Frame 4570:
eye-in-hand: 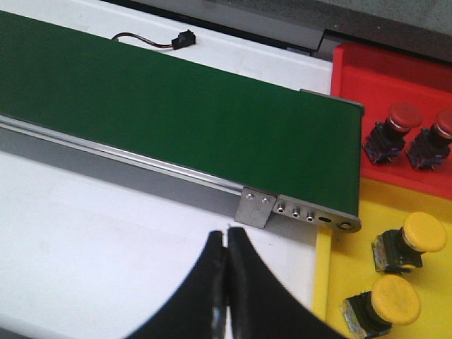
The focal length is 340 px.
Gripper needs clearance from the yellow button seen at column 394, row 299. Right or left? Left.
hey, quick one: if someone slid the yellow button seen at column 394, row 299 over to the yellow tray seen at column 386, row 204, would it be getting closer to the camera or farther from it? Farther.
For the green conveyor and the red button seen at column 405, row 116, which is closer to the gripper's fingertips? The green conveyor.
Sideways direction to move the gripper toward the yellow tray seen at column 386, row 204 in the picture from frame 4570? Right.
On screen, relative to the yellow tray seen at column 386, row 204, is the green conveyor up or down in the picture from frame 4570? Up.
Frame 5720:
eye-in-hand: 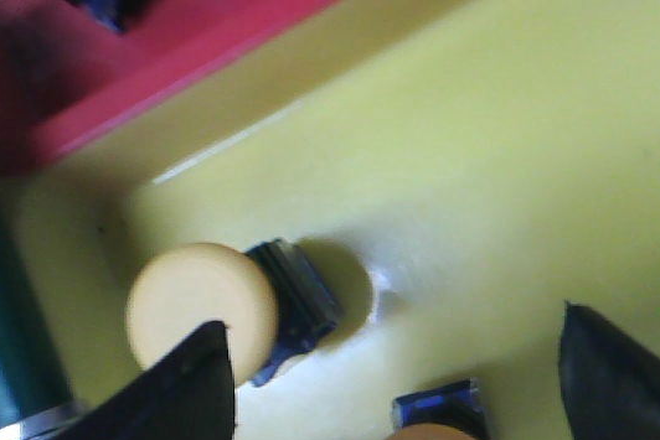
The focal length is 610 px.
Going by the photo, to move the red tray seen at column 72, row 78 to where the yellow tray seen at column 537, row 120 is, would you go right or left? Right.
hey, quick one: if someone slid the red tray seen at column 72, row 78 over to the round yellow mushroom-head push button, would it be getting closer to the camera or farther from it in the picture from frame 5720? Closer.
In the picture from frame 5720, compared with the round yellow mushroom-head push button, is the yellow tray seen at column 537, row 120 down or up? Up.
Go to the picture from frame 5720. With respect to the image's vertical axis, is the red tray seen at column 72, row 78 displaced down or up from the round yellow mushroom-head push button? Up.
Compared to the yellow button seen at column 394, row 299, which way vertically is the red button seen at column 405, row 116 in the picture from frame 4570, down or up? Up.
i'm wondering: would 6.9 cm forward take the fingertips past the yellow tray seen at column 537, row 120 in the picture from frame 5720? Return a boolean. False
